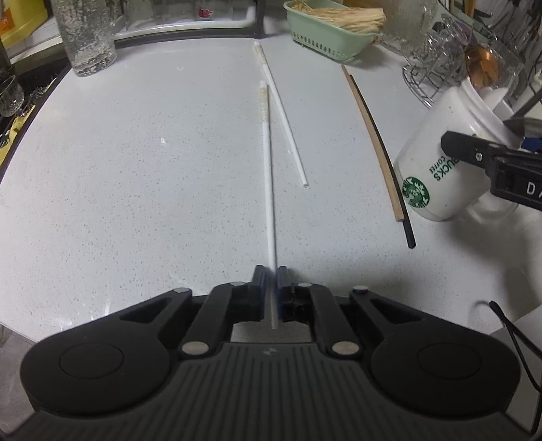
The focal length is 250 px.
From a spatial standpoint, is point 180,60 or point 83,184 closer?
point 83,184

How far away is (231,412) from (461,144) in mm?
192

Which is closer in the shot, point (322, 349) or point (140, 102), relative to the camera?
point (322, 349)

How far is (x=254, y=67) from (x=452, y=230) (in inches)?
11.86

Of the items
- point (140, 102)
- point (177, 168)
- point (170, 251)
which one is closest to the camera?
point (170, 251)

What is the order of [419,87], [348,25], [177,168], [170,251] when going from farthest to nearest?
[419,87] > [348,25] > [177,168] > [170,251]

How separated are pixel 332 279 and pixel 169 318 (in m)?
0.139

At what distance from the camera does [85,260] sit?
16.5 centimetres

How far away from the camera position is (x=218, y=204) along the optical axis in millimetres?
200

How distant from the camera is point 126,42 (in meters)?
0.286

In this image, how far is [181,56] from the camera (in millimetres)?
284

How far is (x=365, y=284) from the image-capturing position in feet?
0.614

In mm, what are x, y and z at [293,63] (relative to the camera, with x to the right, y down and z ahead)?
(30, -210, 299)

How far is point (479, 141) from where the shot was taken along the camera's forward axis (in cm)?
12.0

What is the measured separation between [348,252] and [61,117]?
36.2 centimetres

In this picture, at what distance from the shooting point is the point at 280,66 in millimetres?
292

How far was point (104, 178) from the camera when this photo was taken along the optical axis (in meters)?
0.197

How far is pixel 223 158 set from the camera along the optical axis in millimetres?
219

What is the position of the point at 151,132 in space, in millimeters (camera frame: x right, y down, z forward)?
(-118, -86, 223)

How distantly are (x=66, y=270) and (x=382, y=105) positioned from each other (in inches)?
15.12

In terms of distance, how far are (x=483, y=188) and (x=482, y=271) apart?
0.110m

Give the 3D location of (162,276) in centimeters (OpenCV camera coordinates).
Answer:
(-7.8, 4.1, 17.1)

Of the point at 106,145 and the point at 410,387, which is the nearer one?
the point at 410,387
